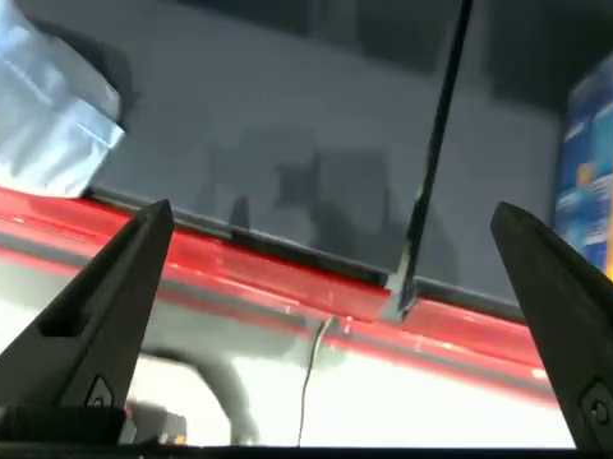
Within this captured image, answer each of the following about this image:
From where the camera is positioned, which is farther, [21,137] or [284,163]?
[284,163]

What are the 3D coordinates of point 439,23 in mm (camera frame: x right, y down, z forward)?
(86, -133, 268)

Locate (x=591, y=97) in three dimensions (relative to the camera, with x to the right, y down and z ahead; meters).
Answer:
(0.156, -0.072, 0.229)

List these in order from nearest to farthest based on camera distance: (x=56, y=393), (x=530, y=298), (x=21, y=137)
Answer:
(x=56, y=393)
(x=530, y=298)
(x=21, y=137)

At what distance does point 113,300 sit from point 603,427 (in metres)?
0.098

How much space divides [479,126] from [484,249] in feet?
0.248

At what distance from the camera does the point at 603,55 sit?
26.6 centimetres

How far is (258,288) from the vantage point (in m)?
0.242

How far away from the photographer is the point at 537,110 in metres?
0.257

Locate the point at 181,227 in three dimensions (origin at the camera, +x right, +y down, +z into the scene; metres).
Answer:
(-0.073, -0.001, 0.245)

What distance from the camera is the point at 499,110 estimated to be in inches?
10.09

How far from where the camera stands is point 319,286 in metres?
0.234

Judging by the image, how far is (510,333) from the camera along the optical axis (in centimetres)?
23.5

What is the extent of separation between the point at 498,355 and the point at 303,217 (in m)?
0.141

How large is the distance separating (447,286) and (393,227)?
0.143 feet

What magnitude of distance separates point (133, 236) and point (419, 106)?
0.673 ft

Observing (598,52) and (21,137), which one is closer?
(21,137)

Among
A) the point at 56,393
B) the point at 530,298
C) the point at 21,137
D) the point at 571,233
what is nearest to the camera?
the point at 56,393

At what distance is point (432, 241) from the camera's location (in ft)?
0.779

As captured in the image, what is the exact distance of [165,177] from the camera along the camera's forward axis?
9.54 inches

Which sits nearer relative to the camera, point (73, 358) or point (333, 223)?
point (73, 358)

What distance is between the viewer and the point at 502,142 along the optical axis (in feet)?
0.826
